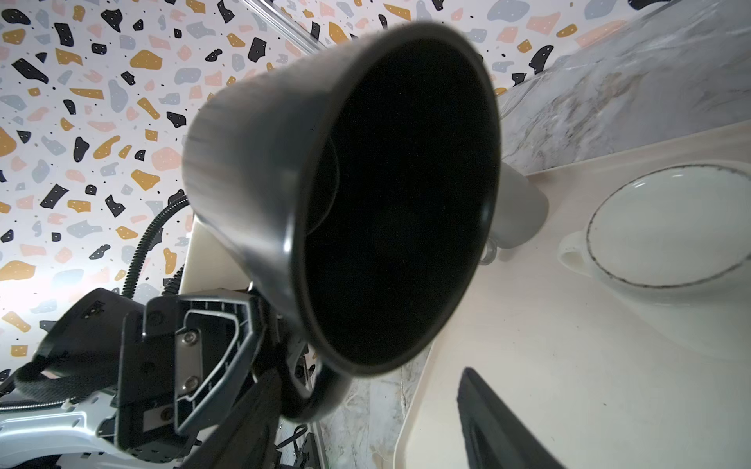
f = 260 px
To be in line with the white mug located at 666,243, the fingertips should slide 15.4 cm to the right.
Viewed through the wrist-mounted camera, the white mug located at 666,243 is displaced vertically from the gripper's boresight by 2.2 cm up.
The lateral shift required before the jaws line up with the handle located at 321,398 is 1.7 cm to the left.
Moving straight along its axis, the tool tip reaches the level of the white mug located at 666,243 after 6.0 cm.
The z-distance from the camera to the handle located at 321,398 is 8.8 cm.
